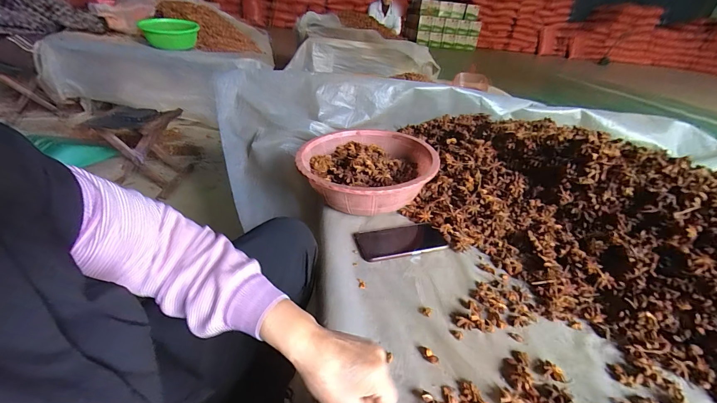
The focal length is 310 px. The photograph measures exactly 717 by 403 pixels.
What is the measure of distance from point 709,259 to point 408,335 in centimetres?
50.1

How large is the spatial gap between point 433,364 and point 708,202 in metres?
0.540

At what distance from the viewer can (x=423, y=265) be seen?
1.833 ft

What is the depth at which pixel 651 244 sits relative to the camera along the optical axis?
538mm

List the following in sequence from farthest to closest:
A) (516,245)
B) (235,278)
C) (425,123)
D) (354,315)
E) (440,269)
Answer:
(425,123) > (516,245) > (440,269) > (354,315) > (235,278)

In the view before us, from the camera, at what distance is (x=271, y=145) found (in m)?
0.877

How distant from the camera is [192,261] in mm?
320

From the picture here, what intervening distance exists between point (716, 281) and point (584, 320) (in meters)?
0.202

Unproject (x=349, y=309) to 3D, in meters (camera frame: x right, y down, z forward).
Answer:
(-0.014, 0.160, 0.461)

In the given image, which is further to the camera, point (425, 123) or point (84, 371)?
point (425, 123)

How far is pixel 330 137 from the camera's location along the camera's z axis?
808mm

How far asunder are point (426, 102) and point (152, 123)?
3.747 ft

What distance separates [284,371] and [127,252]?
0.510m

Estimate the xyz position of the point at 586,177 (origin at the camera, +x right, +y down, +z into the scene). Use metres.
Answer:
(0.434, -0.046, 0.594)

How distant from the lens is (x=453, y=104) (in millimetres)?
978

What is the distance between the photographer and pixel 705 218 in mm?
511

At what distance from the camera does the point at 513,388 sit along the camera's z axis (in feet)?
1.255

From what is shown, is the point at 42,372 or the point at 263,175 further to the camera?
the point at 263,175

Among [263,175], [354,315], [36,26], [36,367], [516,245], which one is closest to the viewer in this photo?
[36,367]

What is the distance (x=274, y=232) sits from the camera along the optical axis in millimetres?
530

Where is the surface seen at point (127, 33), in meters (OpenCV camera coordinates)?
(-1.555, -1.132, 2.098)

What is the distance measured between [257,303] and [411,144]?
58.6 cm

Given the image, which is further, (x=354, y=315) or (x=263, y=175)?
(x=263, y=175)
